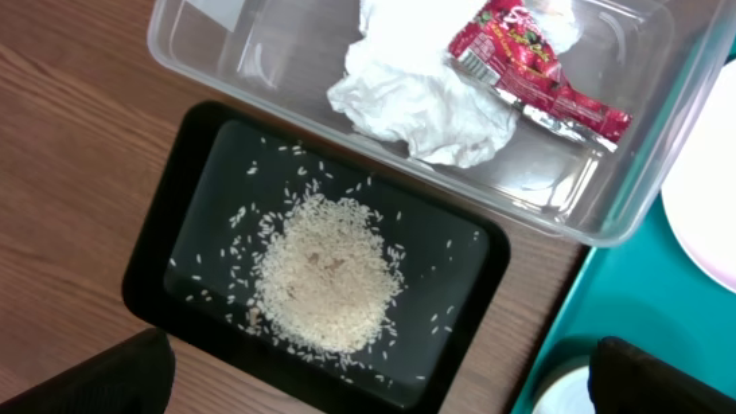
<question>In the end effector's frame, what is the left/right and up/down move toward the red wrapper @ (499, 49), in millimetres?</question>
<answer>right: 84; up: 32</answer>
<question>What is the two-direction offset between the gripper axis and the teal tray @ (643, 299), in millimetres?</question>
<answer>right: 201; down: 143</answer>
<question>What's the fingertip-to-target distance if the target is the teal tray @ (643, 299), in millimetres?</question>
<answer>315</answer>
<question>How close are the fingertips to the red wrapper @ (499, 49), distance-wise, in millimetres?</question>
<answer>274</answer>
